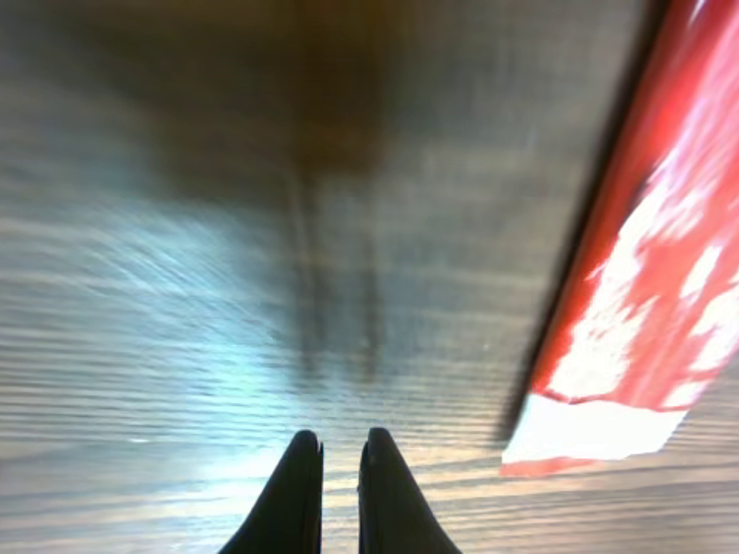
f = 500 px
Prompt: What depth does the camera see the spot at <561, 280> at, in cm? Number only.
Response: 8

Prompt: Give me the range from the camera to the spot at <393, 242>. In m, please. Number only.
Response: 0.07

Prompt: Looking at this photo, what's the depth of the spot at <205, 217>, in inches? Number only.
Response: 3

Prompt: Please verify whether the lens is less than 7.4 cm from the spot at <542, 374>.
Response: No

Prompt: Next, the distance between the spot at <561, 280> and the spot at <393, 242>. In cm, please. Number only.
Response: 3

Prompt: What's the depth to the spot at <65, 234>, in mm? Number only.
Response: 66

